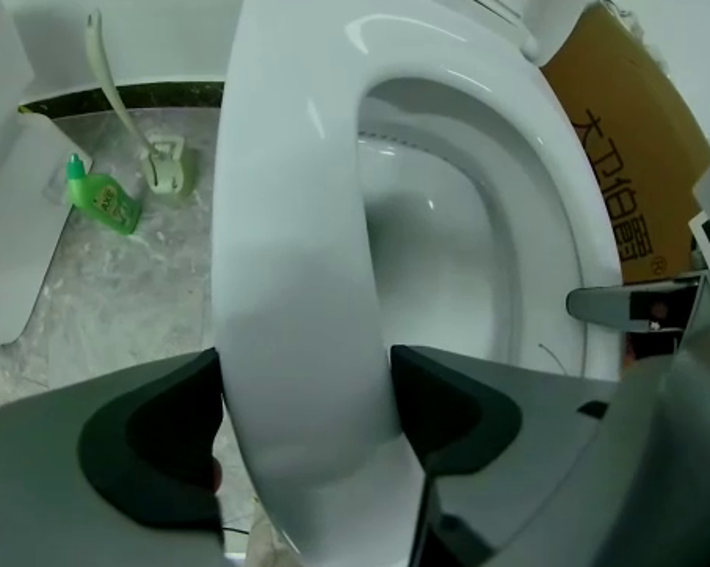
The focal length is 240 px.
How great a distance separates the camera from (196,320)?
1.458 ft

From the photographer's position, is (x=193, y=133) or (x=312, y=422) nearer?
(x=312, y=422)

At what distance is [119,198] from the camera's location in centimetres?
31.2

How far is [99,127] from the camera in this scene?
349 mm

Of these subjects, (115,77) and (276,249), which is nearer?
(276,249)

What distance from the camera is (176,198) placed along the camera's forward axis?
42.2 centimetres

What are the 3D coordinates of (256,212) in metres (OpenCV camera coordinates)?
(-0.039, -0.028, 0.086)

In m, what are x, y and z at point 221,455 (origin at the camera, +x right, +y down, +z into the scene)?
(-0.298, 0.443, 0.482)

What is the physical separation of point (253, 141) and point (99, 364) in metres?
0.650

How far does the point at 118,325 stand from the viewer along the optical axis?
0.376 m

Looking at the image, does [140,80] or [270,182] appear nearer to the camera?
[270,182]

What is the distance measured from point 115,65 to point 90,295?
0.608 m

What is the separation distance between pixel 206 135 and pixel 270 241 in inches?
25.57

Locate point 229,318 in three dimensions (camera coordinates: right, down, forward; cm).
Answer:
(-4.8, 1.5, 8.6)

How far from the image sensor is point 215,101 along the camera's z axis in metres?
0.463

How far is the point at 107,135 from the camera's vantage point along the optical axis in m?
0.362

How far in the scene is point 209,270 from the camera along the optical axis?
0.461 meters

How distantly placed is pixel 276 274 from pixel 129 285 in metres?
0.557

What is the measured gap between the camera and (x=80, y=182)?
0.654ft

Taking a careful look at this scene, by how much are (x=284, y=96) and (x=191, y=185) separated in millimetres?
526
